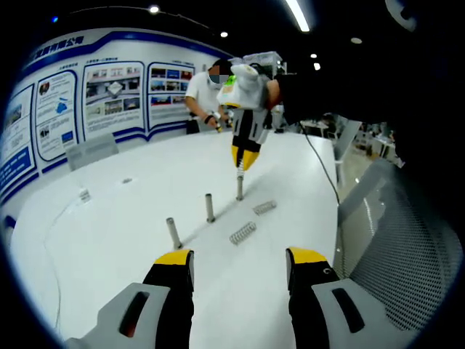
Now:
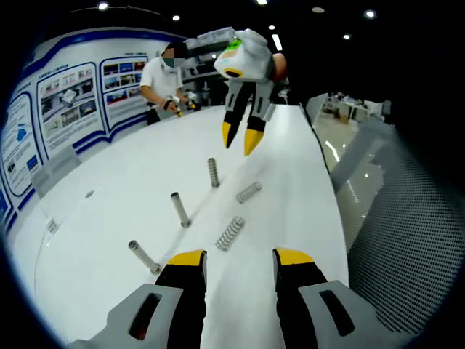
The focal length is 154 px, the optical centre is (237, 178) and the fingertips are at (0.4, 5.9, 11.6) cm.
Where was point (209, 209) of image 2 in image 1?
[231, 213]
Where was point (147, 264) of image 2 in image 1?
[174, 239]
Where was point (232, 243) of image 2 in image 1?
[243, 241]
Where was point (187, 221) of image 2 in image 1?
[212, 218]
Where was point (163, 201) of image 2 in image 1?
[192, 199]
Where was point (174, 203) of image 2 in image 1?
[205, 201]
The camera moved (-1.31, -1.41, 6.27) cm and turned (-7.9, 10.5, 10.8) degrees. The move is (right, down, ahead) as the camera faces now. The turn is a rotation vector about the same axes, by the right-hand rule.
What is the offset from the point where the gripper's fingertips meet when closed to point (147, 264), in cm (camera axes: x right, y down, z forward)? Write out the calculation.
In image 1: (174, 239)
Lens distortion: too large to triangulate
Depth by eye ≈ 13.3 cm
Right of the camera ≈ -10.2 cm
Down from the camera ≈ 9.7 cm
From the fingertips = (right, down, depth) - fingertips = (-10.2, 9.7, 13.3) - (0.4, 5.9, 11.6) = (-10.6, 3.8, 1.7) cm
Is that point where the fingertips would close? no
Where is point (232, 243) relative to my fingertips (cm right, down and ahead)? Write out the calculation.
In image 1: (243, 241)
Lens distortion: small
With the camera's turn undone = (243, 241) rotated by (7.9, -10.5, -10.8) degrees = (224, 218)
Shift in y = 218 - 243 = -25 px
Pixels from centre = 218 - 178 = 40 px
Depth = (focal length × move down - pixels from centre × move ahead) / shift = (154 × (-1.41) - 40 × 6.27) / (-25) = (-217.14 - 250.8) / (-25) = -467.94 / (-25) = 18.7 cm
Right of the camera ≈ -0.7 cm
Down from the camera ≈ 8.4 cm
From the fingertips = (right, down, depth) - fingertips = (-0.7, 8.4, 18.7) - (0.4, 5.9, 11.6) = (-1.1, 2.5, 7.1) cm
Is that point where the fingertips would close? no
